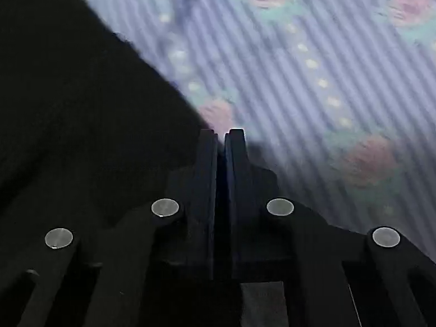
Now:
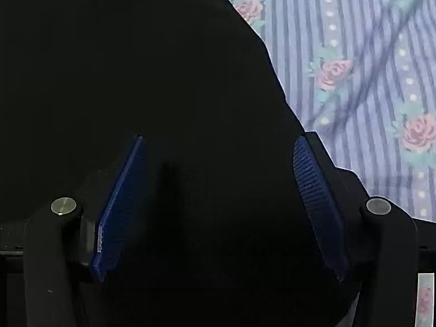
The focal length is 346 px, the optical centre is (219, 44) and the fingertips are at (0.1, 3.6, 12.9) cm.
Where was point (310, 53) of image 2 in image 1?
out of view
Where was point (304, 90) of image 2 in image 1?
[145, 3]
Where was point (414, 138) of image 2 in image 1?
out of view
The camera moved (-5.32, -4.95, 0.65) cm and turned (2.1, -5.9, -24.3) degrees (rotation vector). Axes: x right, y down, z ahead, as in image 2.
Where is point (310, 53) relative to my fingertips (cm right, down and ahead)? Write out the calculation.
Same point in image 1: out of view, so can't triangulate
Depth ≈ 18.1 cm
Right of the camera ≈ 4.9 cm
Down from the camera ≈ 0.4 cm
Offset = (right, down, depth) - fingertips = (4.9, 0.4, 18.1) - (0.1, 3.6, 12.9) = (4.8, -3.2, 5.2) cm
If I closed now, would that point be between the fingertips? no
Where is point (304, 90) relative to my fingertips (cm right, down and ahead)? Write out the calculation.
Same point in image 1: (145, 3)
Lens distortion: small
Without the rotation = (145, 3) rotated by (-2.1, 5.9, 24.3) degrees = (201, -3)
Shift in x = 201 - 304 = -103 px
Pixels from centre = 201 - 219 = -18 px
Depth = (focal length · move right - pixels from centre · move ahead) / shift = (346 · (-5.32) - (-18) · 0.65) / (-103) = (-1840.72 - (-11.7)) / (-103) = -1829.02 / (-103) = 17.8 cm
Right of the camera = (x - centre x) · depth / focal length = (304 - 219) · 17.8 / 346 = 4.4 cm
Down from the camera = (y - centre y) · depth / focal length = (90 - 44) · 17.8 / 346 = 2.4 cm
Offset = (right, down, depth) - fingertips = (4.4, 2.4, 17.8) - (0.1, 3.6, 12.9) = (4.3, -1.2, 4.9) cm
If I closed now, would that point be between the fingertips? no
